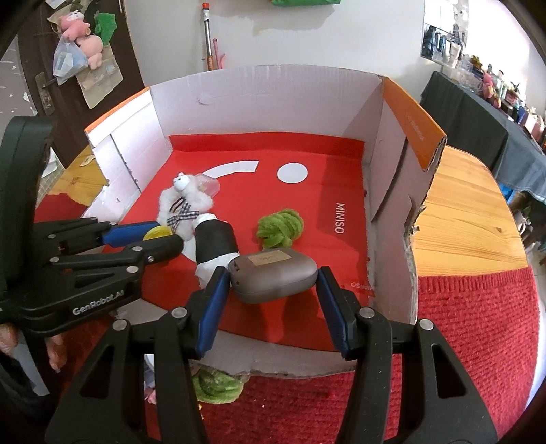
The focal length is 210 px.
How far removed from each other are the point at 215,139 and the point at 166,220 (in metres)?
0.12

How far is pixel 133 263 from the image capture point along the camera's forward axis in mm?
107

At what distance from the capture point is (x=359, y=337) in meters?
0.06

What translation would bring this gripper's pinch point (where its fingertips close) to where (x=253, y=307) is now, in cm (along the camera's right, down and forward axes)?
(-1.3, 2.4, 0.6)

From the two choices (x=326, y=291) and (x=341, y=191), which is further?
(x=341, y=191)

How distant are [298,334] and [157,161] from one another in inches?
10.31

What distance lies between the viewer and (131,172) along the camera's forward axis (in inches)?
8.26

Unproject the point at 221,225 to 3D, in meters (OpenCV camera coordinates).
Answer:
(-0.040, 0.006, 0.165)

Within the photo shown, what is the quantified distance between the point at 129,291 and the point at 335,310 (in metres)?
0.10

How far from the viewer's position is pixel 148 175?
0.24 m

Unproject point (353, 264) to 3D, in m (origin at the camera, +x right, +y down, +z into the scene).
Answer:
(0.062, 0.035, 0.148)

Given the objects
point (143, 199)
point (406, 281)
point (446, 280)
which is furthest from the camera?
point (143, 199)

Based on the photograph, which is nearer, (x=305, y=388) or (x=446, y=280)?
(x=305, y=388)

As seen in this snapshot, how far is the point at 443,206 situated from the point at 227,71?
11.16 inches

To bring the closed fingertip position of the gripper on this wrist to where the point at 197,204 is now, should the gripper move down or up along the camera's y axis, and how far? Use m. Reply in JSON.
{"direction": "up", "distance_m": 0.049}

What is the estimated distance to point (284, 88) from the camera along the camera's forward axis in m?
0.18

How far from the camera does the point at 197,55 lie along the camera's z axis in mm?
909

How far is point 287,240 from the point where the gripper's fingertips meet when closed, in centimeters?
3.3

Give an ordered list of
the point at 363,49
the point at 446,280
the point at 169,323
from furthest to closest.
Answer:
the point at 363,49, the point at 446,280, the point at 169,323

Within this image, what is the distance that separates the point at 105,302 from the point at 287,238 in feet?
0.41

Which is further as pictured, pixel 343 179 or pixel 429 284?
pixel 343 179

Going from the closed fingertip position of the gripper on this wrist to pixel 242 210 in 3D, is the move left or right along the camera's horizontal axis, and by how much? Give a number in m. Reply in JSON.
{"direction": "left", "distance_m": 0.028}

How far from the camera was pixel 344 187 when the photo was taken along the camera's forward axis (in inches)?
7.86

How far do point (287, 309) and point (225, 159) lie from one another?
0.19 m

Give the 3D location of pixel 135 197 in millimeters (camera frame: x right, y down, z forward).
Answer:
(-168, -25, 222)

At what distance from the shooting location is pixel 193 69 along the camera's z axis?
98.9cm

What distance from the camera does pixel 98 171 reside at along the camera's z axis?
0.30m
